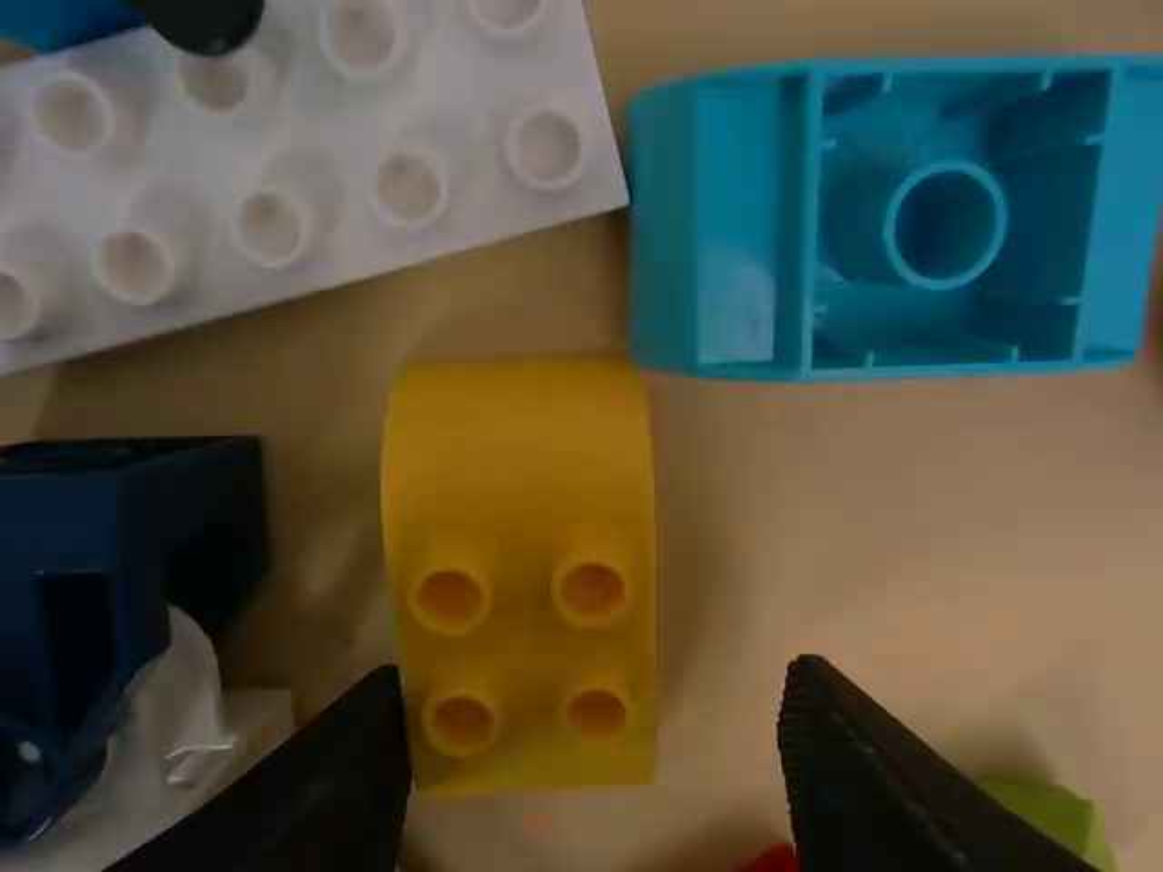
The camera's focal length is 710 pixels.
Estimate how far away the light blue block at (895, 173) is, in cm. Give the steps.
True size ~ 3.1 cm
Edges: (893, 60), (899, 376)
Size in the image = sqrt((899 - 893)**2 + (376 - 60)**2) = 316 px
Distance = focal length * true size / size in the image = 710 * 3.1 / 316 = 7.0 cm
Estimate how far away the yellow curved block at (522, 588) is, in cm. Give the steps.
True size ~ 5.6 cm
Edges: (510, 361), (533, 791)
Size in the image = sqrt((533 - 510)**2 + (791 - 361)**2) = 431 px
Distance = focal length * true size / size in the image = 710 * 5.6 / 431 = 9.2 cm
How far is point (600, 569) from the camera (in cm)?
8.5
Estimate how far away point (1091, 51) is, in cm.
9.2
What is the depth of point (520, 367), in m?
0.094
